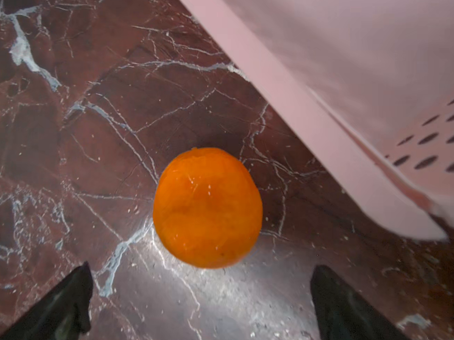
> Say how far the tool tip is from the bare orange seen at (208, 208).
Roughly 1.3 in.
